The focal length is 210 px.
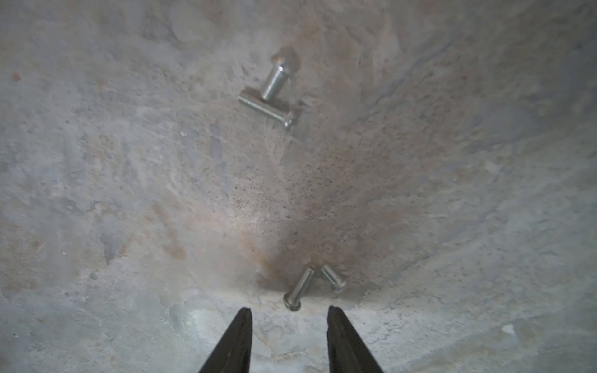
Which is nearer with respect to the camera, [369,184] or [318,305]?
[369,184]

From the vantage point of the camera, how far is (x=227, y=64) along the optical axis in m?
0.079

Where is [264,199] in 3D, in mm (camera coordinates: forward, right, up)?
(95, -11, -1)

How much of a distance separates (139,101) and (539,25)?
5.60 inches

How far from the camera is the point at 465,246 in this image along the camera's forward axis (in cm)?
9.2

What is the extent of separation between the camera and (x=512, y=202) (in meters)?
0.083

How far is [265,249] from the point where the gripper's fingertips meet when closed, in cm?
3.1

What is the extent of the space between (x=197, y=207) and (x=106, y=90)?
0.058 m

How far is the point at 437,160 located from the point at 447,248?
0.039m

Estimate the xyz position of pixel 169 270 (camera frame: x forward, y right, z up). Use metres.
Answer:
(0.115, -0.066, -0.037)

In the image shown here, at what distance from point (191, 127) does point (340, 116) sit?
61 millimetres

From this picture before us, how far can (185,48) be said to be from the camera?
79mm

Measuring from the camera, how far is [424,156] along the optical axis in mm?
81

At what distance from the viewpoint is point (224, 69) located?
8.0 centimetres

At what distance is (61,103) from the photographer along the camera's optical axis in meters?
0.092

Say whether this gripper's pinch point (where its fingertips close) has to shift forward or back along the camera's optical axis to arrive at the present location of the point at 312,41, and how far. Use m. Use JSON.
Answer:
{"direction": "back", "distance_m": 0.022}

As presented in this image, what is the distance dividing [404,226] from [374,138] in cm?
3.9

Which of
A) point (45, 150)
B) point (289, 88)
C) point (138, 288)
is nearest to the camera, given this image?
point (289, 88)

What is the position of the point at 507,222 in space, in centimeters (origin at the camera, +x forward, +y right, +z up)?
(8.6, 9.0, -0.9)

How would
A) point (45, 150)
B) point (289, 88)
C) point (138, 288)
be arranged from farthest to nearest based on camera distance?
point (138, 288) → point (45, 150) → point (289, 88)

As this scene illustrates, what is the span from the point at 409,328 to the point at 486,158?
84 mm

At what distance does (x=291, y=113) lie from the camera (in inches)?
3.18

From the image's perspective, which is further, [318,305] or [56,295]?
[56,295]

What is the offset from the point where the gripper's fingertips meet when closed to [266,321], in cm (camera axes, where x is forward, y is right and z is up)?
(2.4, -1.4, -1.5)

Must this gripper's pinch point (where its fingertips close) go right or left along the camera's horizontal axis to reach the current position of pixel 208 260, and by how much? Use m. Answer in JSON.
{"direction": "left", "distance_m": 0.043}

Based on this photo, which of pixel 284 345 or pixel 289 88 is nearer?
pixel 289 88

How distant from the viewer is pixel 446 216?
0.088 m
